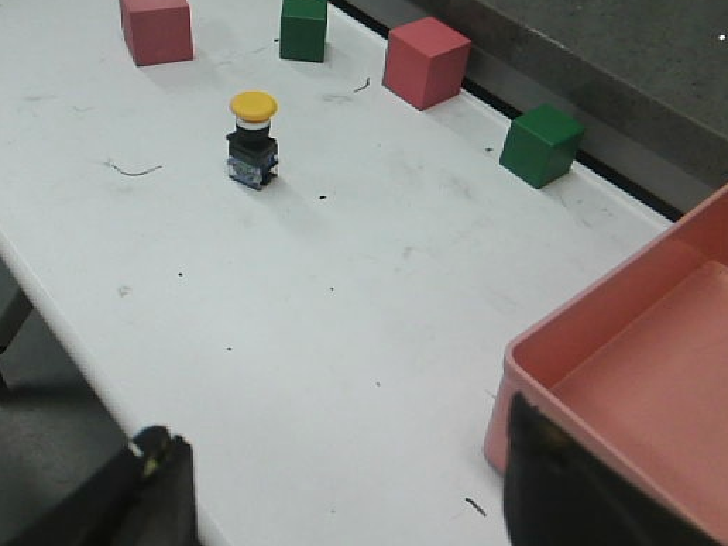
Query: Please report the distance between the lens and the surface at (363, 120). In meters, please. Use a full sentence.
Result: The estimated depth of the surface at (363, 120) from the camera is 0.693 m.
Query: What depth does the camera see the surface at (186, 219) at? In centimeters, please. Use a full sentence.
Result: The depth of the surface at (186, 219) is 56.7 cm.
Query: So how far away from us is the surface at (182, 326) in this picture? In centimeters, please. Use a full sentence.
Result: The surface at (182, 326) appears at a camera distance of 49.1 cm.
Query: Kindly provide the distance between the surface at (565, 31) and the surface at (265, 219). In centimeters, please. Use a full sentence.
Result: The direct distance between the surface at (565, 31) and the surface at (265, 219) works out to 33.1 cm.
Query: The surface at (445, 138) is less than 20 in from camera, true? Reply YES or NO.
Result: NO.
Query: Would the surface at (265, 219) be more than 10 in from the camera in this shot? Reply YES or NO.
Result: YES.
